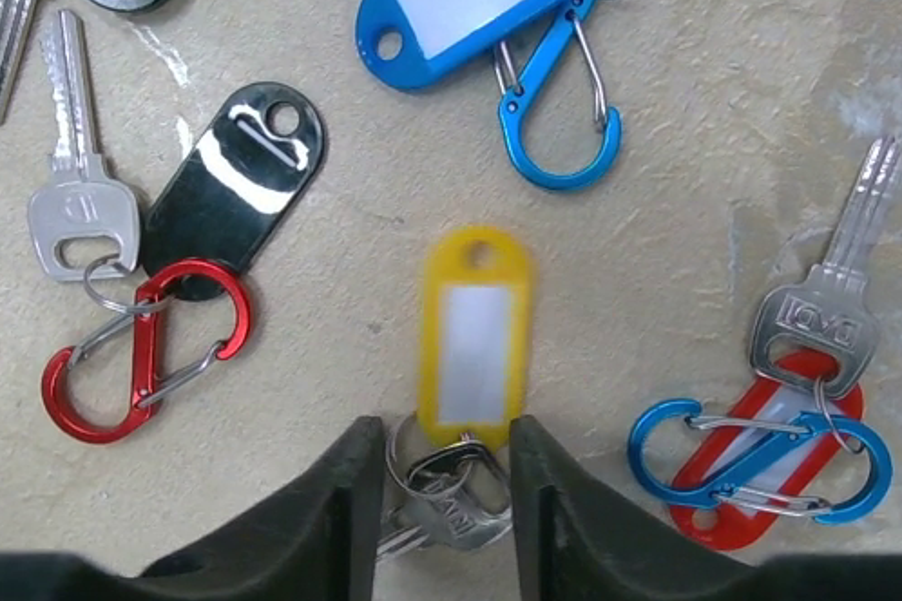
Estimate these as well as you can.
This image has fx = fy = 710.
the on-screen vertical direction for getting the yellow tag located at (x=471, y=335) to the black tag located at (x=236, y=156) is up
The black tag located at (x=236, y=156) is the target; the vertical direction the red clip located at (x=140, y=355) needs to travel in the image is up.
The yellow tag located at (x=471, y=335) sits, compared with the red clip located at (x=140, y=355), to the right in the photo.
The gripper backs away from the black tag located at (x=236, y=156) by moving to the right.
On the horizontal axis of the image, the gripper is positioned relative to the red tag located at (x=721, y=529) on the left.
The red clip located at (x=140, y=355) is the target; the vertical direction the red tag located at (x=721, y=529) needs to travel in the image is up.
